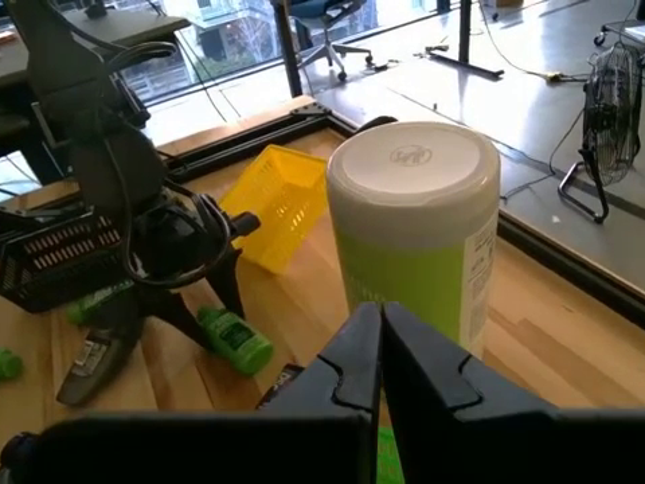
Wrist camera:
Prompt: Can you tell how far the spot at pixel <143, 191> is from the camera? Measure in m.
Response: 0.40 m

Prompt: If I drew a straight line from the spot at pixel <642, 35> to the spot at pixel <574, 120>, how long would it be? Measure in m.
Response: 1.16 m

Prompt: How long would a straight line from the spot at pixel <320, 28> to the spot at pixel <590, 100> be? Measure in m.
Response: 2.55 m

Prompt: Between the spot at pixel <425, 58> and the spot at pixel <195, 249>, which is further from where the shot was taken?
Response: The spot at pixel <425, 58>

